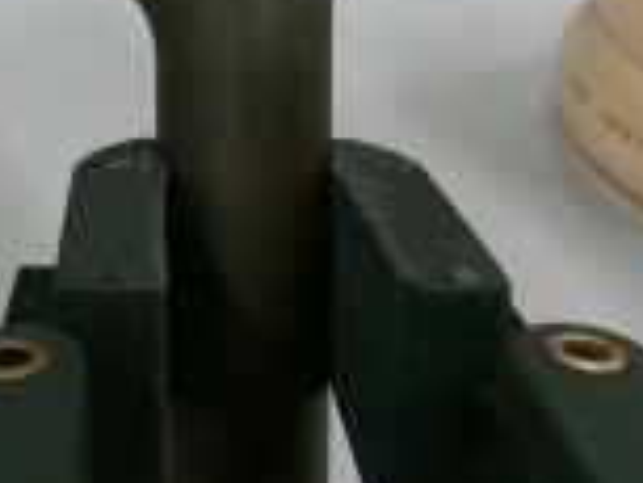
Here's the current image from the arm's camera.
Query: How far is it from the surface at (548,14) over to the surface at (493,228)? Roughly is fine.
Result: 11cm
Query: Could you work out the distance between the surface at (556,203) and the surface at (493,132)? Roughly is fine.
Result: 3cm
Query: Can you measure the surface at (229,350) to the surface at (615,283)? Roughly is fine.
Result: 14cm
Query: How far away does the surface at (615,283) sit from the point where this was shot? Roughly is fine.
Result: 22cm
